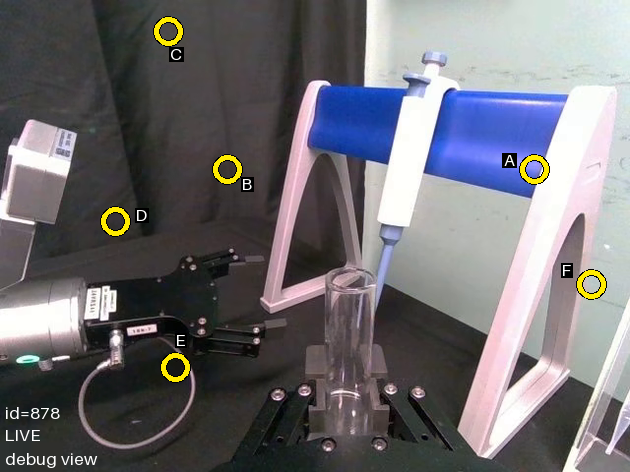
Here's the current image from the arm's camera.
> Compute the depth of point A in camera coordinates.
About 26.0 centimeters
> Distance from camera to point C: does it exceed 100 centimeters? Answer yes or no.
No
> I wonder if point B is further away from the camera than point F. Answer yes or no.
Yes
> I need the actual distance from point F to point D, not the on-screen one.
About 80.1 centimeters
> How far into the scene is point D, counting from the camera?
About 66.2 centimeters
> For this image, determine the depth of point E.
About 40.0 centimeters
